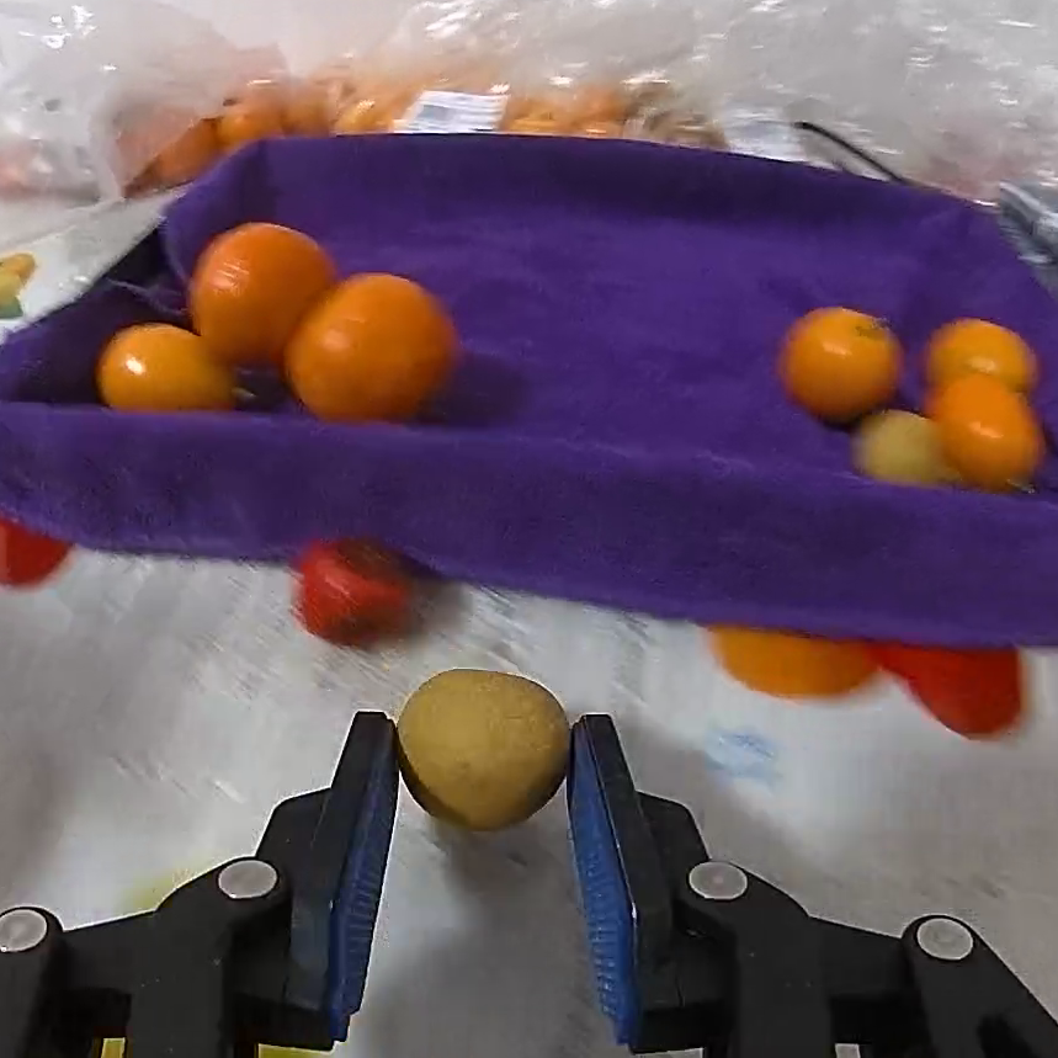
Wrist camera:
The tan round fruit at [484, 742] width?
[A] 1.2 centimetres
[B] 2.6 centimetres
[B] 2.6 centimetres

Ranking the purple towel at [594, 375] and the tan round fruit at [484, 742] by distance from the camera, which comes out farther?
[A] the purple towel
[B] the tan round fruit
[A] the purple towel

what depth is the smaller orange at [992, 436] at
[A] 10.4 centimetres
[B] 16.4 centimetres
[B] 16.4 centimetres

